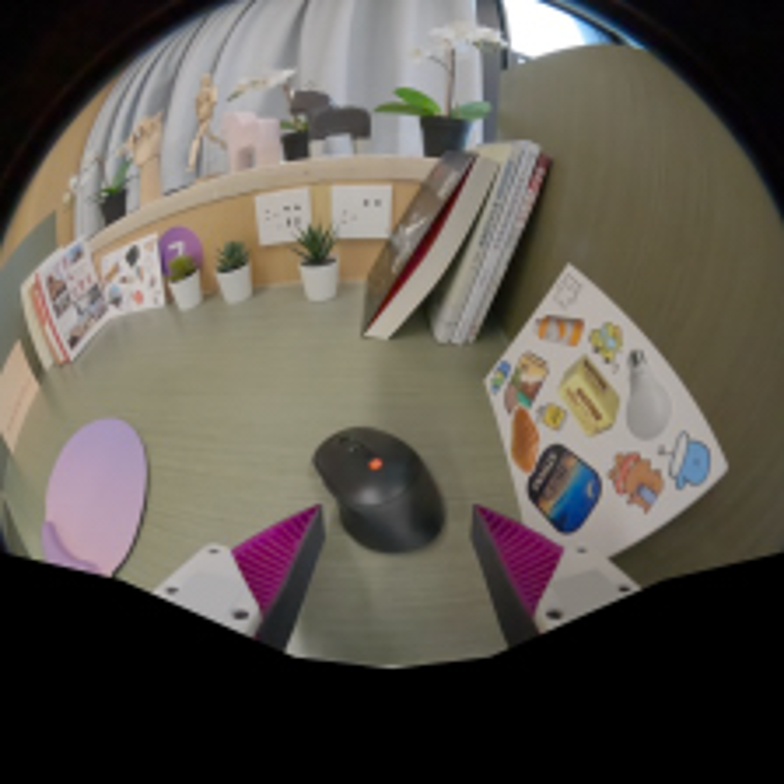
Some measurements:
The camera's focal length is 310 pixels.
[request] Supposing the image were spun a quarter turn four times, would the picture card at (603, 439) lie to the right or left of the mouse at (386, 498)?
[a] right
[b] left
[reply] a
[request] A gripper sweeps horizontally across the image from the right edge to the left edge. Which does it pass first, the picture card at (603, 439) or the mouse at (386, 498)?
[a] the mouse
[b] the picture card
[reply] b
